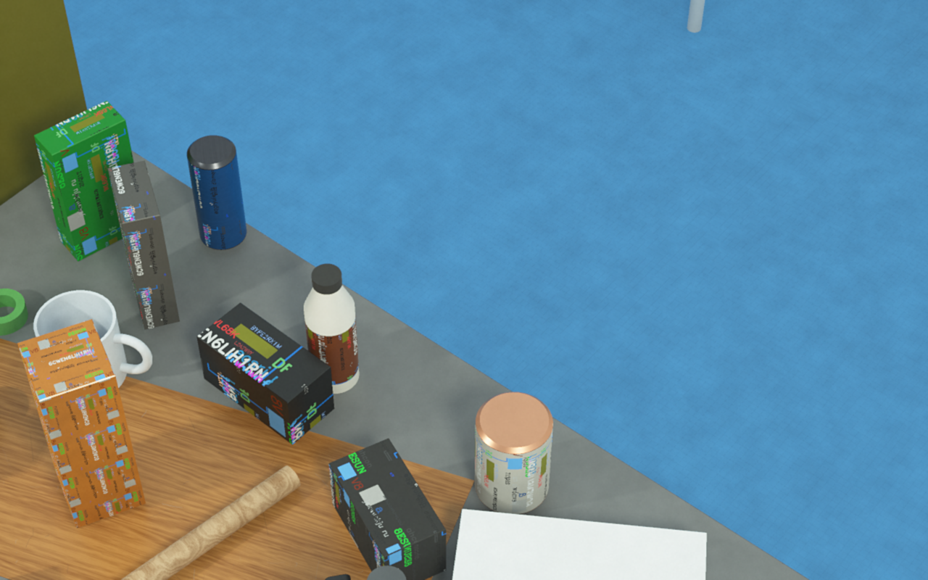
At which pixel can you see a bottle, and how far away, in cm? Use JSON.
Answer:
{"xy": [332, 326], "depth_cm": 171.1}

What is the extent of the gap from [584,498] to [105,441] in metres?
0.471

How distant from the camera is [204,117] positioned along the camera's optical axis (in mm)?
3261

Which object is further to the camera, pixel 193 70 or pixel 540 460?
pixel 193 70

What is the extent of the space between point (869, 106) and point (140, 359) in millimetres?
1896

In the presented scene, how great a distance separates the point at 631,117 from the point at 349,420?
1.626m

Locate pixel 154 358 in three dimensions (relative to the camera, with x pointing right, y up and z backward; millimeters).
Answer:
(-329, -73, -1822)

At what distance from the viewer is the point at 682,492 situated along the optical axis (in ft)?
8.835

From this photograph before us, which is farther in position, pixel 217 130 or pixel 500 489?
pixel 217 130

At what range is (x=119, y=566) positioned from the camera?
5.412ft

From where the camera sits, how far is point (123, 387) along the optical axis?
179.5 cm

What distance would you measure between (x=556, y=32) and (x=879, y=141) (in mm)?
673

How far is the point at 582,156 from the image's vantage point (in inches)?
125.80

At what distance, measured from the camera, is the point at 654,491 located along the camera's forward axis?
1711mm

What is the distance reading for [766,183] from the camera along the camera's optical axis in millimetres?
3149

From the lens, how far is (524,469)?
5.354 feet

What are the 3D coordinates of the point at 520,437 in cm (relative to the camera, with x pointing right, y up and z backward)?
(5.3, -13.9, -161.8)
